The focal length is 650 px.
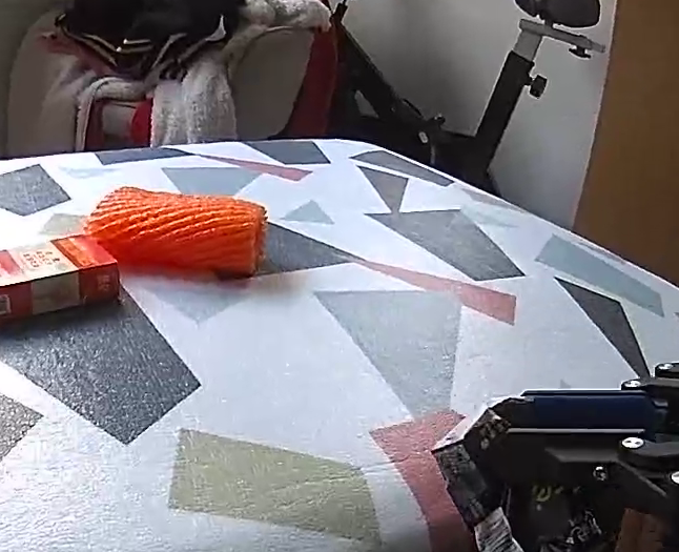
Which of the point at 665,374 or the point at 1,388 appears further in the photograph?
the point at 1,388

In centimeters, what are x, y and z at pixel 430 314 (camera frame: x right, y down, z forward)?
(6.1, 2.4, 42.9)

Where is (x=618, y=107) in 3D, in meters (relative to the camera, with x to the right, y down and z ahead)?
(0.517, -0.311, 1.069)

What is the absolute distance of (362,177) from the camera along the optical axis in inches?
27.94

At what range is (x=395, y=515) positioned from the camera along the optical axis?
0.852 feet

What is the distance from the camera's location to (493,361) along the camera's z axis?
38.8 cm

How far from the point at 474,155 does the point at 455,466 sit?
1.391 meters

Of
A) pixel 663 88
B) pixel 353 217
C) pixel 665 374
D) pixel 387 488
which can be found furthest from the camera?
pixel 663 88

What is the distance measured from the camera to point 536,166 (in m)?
1.665

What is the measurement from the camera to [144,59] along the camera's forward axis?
118.9 cm

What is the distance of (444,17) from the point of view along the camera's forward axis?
1725 millimetres

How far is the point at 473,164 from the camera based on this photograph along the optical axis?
1.534 m

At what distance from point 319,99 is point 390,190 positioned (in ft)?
2.627

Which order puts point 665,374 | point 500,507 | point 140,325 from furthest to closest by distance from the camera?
1. point 140,325
2. point 665,374
3. point 500,507

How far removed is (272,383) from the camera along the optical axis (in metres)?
0.326

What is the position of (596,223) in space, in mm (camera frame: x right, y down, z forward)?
(488, -112, 1149)

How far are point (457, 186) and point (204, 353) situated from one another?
0.489 metres

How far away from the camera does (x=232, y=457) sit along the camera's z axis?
0.878 feet

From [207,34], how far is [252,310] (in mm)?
863

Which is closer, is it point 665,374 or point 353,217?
point 665,374

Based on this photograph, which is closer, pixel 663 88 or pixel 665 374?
pixel 665 374

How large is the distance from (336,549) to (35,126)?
4.181ft

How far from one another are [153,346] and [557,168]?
150.0 centimetres
